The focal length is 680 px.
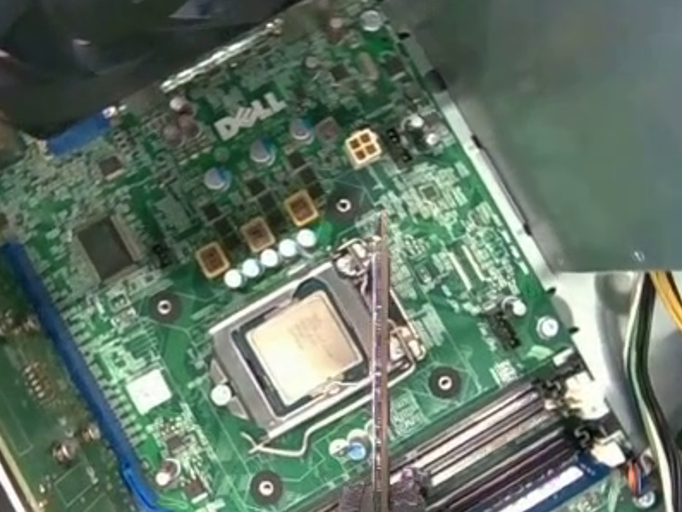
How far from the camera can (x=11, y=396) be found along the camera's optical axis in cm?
18.9

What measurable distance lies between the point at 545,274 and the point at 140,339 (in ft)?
0.507

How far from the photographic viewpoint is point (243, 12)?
19.5 cm

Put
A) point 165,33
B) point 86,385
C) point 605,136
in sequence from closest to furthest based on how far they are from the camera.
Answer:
point 605,136, point 165,33, point 86,385

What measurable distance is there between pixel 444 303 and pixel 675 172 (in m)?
0.114

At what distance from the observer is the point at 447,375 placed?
0.251 metres

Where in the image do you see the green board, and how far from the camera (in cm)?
[181, 322], 24.8 cm

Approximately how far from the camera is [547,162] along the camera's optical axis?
0.704 feet

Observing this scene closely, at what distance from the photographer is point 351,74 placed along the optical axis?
0.833 feet

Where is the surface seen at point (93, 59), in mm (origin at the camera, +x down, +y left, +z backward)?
(-53, 67, -183)

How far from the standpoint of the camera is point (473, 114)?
9.92 inches

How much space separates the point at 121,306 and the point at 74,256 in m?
0.025

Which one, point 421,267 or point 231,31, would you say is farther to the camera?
point 421,267

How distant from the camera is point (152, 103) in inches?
9.83

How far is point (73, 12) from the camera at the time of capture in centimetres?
14.7

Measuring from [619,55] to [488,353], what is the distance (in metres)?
0.132

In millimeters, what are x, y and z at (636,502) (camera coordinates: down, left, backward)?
(91, -109, -251)

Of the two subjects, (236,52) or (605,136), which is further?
(236,52)
